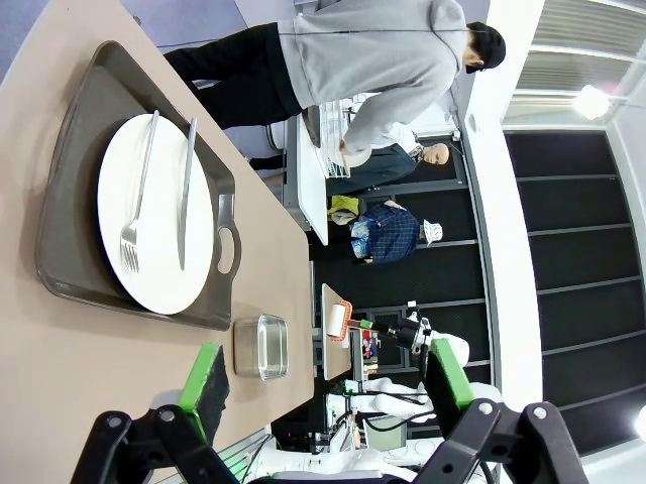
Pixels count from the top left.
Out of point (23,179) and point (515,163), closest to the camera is point (23,179).
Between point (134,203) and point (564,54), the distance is 4.1 meters.
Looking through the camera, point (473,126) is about 4.1 meters away.
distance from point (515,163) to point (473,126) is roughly 0.7 meters
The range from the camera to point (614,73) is 2.7 meters.
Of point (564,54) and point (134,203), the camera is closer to point (134,203).
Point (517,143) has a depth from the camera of 3.9 meters.
